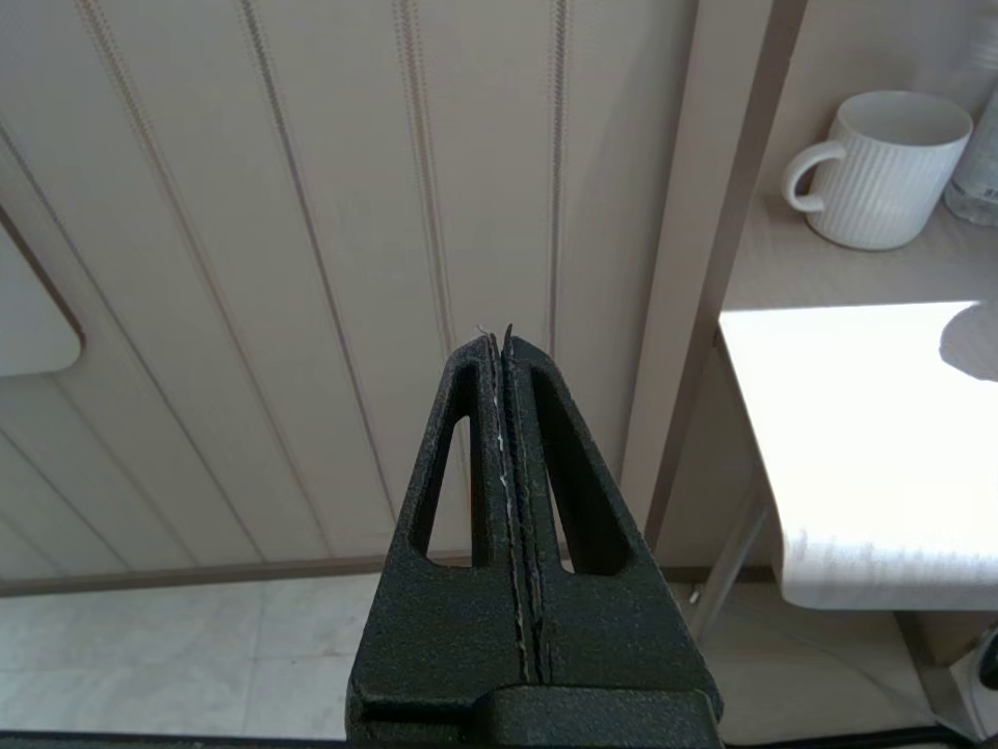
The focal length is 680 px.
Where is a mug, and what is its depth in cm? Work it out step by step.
Pixel: (881, 168)
Edge pixels: (833, 242), (909, 92)
Span in pixels = sqrt((909 - 833)^2 + (242 - 92)^2) = 168 px
Physical span: about 11.8 cm
Depth = focal length * physical span / span in pixels = 680 * 11.8 / 168 = 47.8 cm
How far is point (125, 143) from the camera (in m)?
0.546
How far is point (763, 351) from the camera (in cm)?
45.9
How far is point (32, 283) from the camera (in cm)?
62.5
